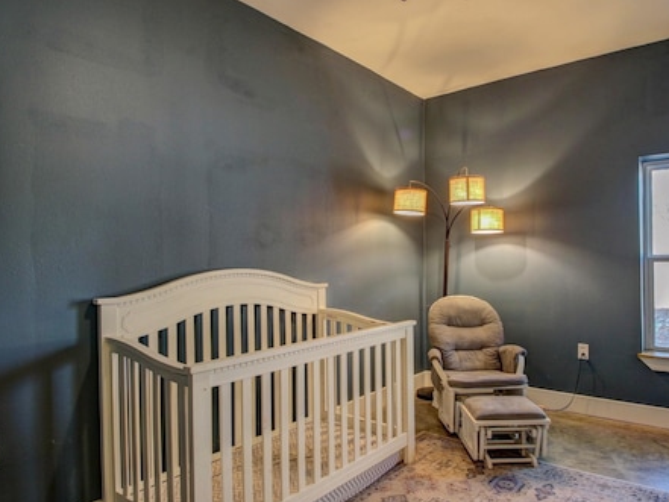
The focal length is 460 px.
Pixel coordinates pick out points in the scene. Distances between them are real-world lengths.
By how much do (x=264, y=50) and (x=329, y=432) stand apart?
7.67 feet

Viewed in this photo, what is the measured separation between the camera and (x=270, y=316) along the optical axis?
293 cm

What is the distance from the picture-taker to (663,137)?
10.1 ft

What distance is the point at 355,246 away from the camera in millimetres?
3686

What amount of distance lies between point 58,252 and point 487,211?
9.37ft

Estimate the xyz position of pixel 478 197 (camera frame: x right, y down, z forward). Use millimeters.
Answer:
(1144, -419, 3551)

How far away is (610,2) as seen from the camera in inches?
105

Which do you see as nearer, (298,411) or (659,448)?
(298,411)

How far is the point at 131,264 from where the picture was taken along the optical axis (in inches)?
94.4

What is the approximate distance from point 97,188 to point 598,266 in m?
3.32

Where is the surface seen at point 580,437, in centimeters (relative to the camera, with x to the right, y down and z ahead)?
(167, 126, 292)

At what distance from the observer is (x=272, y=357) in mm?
1968

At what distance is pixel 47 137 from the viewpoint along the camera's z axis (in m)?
2.17

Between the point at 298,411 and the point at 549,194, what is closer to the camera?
the point at 298,411

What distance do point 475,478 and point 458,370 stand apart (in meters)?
1.02

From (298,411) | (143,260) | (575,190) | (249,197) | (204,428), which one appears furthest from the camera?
(575,190)

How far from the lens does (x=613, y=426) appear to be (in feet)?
10.1

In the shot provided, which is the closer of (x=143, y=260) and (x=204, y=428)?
(x=204, y=428)

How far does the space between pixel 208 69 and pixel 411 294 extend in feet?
8.28

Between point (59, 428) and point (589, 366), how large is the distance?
3390mm

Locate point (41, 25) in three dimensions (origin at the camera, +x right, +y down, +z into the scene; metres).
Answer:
(-1.22, -0.96, 2.18)

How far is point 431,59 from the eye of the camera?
362 cm

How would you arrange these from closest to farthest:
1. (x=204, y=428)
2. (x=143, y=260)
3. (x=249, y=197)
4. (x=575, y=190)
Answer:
1. (x=204, y=428)
2. (x=143, y=260)
3. (x=249, y=197)
4. (x=575, y=190)
